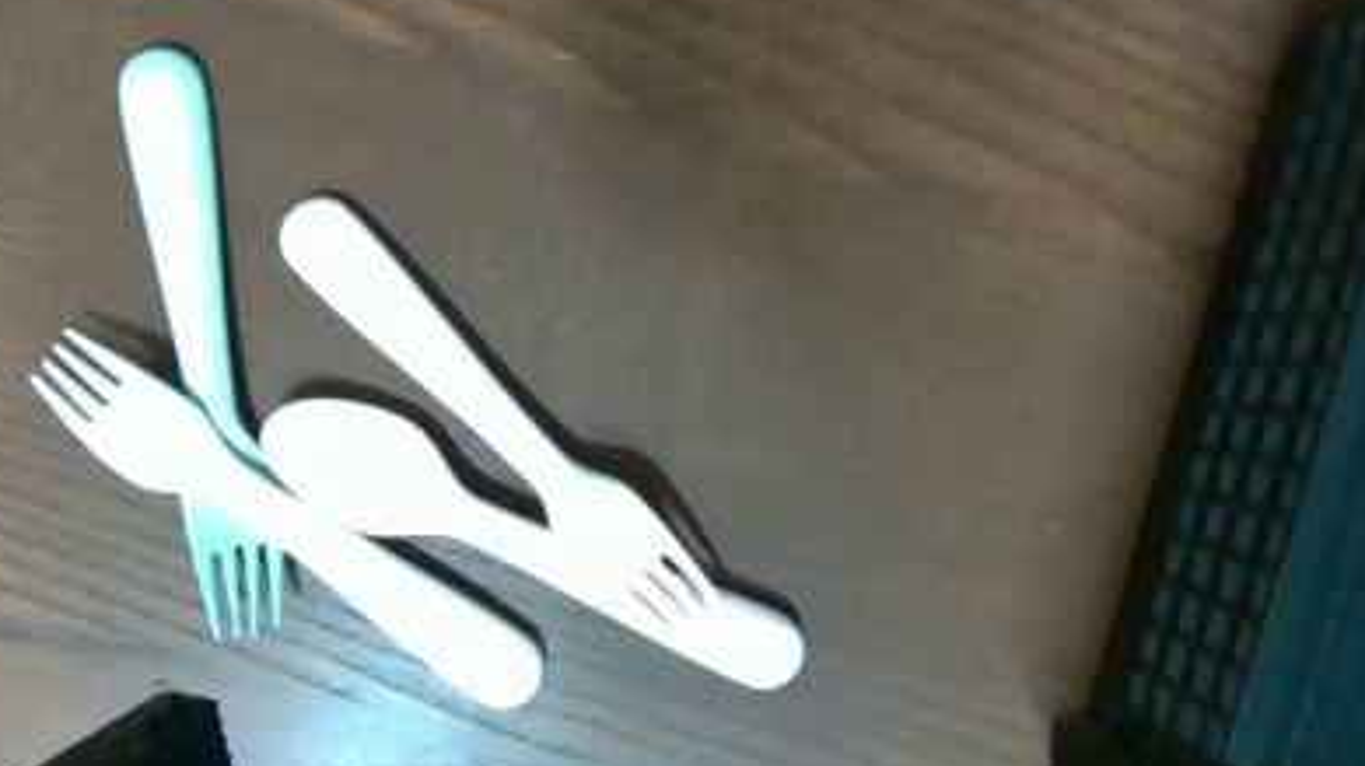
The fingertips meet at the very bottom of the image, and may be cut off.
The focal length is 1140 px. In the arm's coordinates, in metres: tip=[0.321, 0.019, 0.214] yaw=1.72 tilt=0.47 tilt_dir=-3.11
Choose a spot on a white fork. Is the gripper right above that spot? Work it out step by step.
White fork: pixel (134, 421)
Spot straight below the gripper: (576, 490)
Gap right in the picture ≈ -0.117 m
Gap up in the picture ≈ 0.018 m
Picture right, in the arm's axes = (cos(yaw), sin(yaw)) = (cos(1.72), sin(1.72)) = (-0.149, 0.989)
Picture up, in the arm's axes = (-sin(yaw), cos(yaw)) = (-0.989, -0.149)
Move = gap right × picture right + gap up × picture up = -0.117 × (-0.149, 0.989) + 0.018 × (-0.989, -0.149) = (0.000, -0.118) m
Target = tip + move = (0.321, 0.019) + (0.000, -0.118) = (0.321, -0.099) m
Distance to move = √(0.000² + (-0.118)²) = 0.118 m
Lined up (within 0.02 m)? 0.118 ≥ 0.02, so no
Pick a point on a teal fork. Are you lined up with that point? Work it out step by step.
Teal fork: pixel (166, 85)
Spot straight below the gripper: (576, 490)
Gap right in the picture ≈ -0.112 m
Gap up in the picture ≈ 0.108 m
Picture right, in the arm's axes = (cos(yaw), sin(yaw)) = (cos(1.72), sin(1.72)) = (-0.149, 0.989)
Picture up, in the arm's axes = (-sin(yaw), cos(yaw)) = (-0.989, -0.149)
Move = gap right × picture right + gap up × picture up = -0.112 × (-0.149, 0.989) + 0.108 × (-0.989, -0.149) = (-0.090, -0.127) m
Target = tip + move = (0.321, 0.019) + (-0.090, -0.127) = (0.231, -0.108) m
Distance to move = √((-0.090)² + (-0.127)²) = 0.156 m
Lined up (within 0.02 m)? 0.156 ≥ 0.02, so no
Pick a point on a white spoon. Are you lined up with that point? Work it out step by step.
White spoon: pixel (358, 463)
Spot straight below the gripper: (576, 490)
Gap right in the picture ≈ -0.060 m
Gap up in the picture ≈ 0.007 m
Picture right, in the arm's axes = (cos(yaw), sin(yaw)) = (cos(1.72), sin(1.72)) = (-0.149, 0.989)
Picture up, in the arm's axes = (-sin(yaw), cos(yaw)) = (-0.989, -0.149)
Move = gap right × picture right + gap up × picture up = -0.060 × (-0.149, 0.989) + 0.007 × (-0.989, -0.149) = (0.002, -0.060) m
Target = tip + move = (0.321, 0.019) + (0.002, -0.060) = (0.323, -0.041) m
Distance to move = √(0.002² + (-0.060)²) = 0.060 m
Lined up (within 0.02 m)? 0.060 ≥ 0.02, so no
